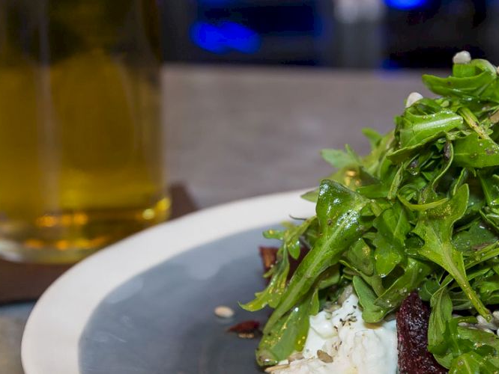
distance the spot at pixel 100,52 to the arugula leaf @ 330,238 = 0.166 meters
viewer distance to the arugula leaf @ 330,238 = 0.441 meters
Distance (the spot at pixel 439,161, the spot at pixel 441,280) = 0.035 meters
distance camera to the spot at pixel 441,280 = 0.444 meters
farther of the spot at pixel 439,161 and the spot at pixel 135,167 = the spot at pixel 135,167
